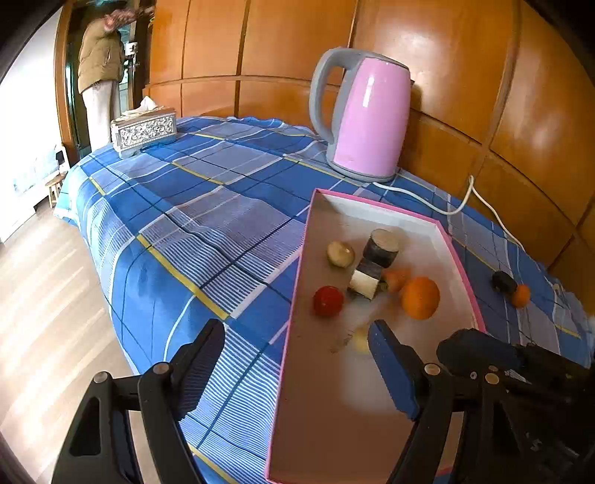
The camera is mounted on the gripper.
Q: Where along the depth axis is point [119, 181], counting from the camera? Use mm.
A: About 315mm from the camera.
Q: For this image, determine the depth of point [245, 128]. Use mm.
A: Its depth is about 567mm.
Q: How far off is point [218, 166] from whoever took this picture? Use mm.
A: That's 377mm.
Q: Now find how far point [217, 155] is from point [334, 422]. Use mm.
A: roughly 475mm
